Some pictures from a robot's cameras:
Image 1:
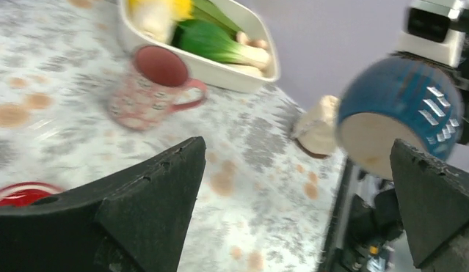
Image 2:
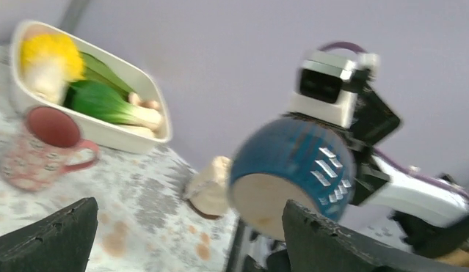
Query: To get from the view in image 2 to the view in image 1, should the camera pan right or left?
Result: left
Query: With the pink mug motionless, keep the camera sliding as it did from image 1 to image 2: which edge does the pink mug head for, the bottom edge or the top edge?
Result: the bottom edge
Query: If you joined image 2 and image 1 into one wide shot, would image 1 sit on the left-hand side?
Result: yes
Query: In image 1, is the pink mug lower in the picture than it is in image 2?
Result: no
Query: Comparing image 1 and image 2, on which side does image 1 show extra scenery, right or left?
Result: left
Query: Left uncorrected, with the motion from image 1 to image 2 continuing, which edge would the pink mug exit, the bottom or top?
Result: bottom
